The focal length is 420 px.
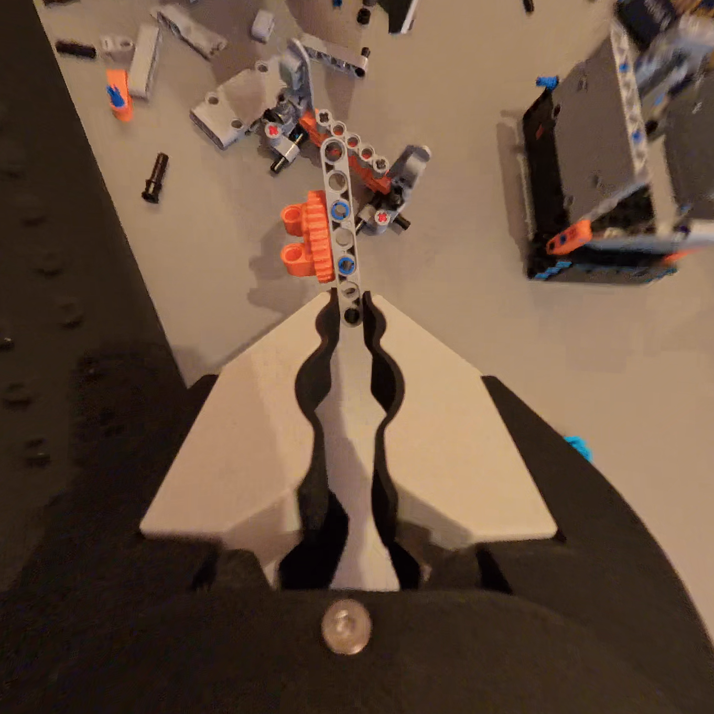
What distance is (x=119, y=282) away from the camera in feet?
0.550

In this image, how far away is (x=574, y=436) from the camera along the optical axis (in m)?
0.211

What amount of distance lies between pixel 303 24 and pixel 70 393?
22.1cm

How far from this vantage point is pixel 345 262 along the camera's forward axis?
128 millimetres

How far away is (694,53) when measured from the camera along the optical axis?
0.180 meters

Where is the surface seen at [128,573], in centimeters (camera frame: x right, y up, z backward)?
(-3.1, -2.9, -5.9)

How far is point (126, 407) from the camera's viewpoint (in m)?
0.157

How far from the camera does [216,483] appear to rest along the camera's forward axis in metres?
0.071

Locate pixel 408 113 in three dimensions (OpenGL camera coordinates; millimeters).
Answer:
(29, 137, -228)

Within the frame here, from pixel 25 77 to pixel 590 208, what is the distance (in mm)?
249

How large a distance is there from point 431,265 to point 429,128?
0.267 ft

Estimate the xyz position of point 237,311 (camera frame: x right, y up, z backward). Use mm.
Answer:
(-54, 22, -191)

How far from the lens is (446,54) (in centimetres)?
24.0

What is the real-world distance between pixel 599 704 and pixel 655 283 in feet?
0.864

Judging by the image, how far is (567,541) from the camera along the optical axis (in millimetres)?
65

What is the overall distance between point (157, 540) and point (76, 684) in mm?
19

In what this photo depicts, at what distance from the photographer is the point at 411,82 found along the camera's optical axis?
232 millimetres
